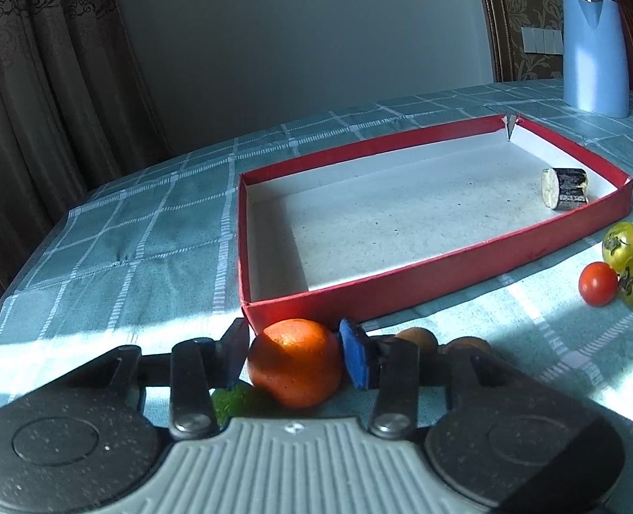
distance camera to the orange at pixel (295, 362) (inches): 5.5
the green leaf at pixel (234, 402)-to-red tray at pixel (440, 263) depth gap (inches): 1.5
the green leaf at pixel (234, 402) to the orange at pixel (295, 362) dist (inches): 1.2
